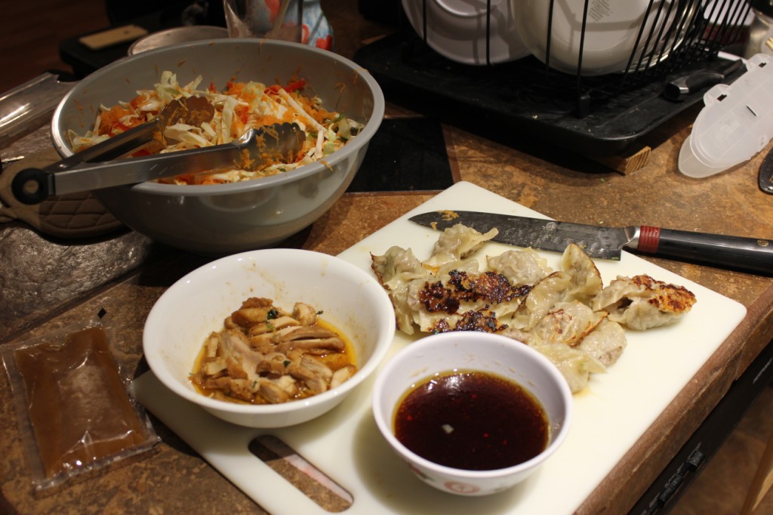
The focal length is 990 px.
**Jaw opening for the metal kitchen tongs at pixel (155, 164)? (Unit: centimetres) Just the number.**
4.4

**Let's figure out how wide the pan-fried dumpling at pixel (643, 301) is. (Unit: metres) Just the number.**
0.043

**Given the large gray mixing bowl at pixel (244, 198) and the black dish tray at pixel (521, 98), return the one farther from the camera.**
black dish tray

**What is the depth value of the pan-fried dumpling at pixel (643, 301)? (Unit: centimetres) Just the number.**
77.2

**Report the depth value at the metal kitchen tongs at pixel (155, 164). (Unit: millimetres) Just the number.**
750

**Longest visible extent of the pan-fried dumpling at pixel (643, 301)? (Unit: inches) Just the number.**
3.1

